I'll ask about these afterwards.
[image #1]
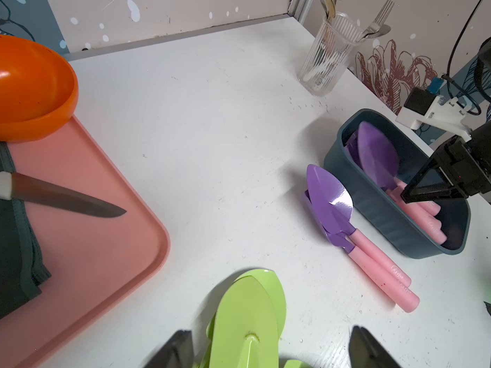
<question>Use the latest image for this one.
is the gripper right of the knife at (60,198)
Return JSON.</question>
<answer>{"value": true}</answer>
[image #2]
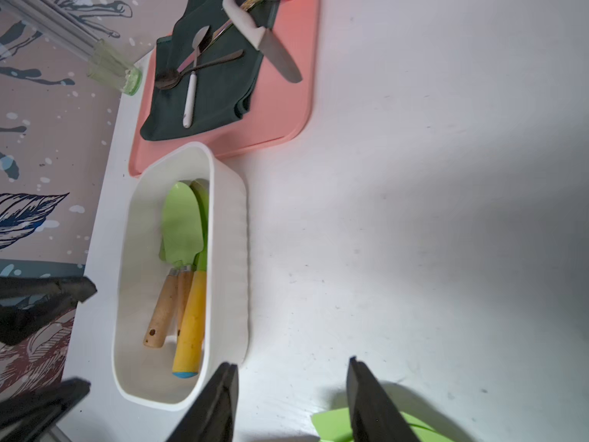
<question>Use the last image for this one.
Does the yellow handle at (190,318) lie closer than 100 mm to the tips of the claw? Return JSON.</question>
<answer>{"value": false}</answer>
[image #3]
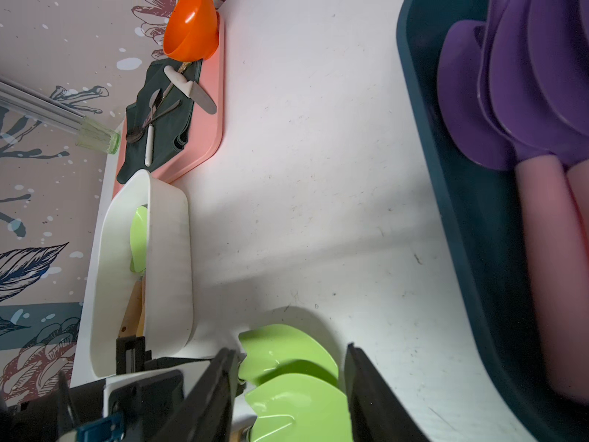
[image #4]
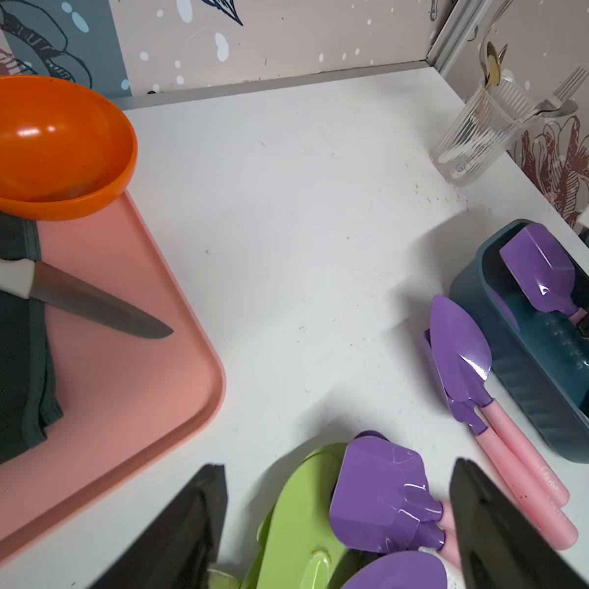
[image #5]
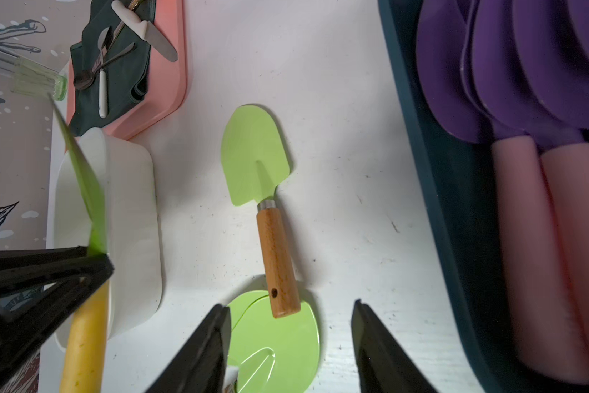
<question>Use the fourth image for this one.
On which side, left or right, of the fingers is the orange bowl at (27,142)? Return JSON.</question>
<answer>{"value": "left"}</answer>
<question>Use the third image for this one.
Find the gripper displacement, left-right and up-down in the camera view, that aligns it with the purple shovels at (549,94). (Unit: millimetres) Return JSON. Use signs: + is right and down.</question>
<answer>{"right_mm": 122, "down_mm": -84}</answer>
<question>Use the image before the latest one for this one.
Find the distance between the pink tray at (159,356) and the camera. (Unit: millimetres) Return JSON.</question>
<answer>{"value_mm": 248}</answer>
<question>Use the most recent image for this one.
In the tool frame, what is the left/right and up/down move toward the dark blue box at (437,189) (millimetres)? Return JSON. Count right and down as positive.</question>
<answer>{"right_mm": 66, "down_mm": -36}</answer>
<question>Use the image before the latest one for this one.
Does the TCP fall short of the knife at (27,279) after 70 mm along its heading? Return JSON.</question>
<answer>{"value": true}</answer>
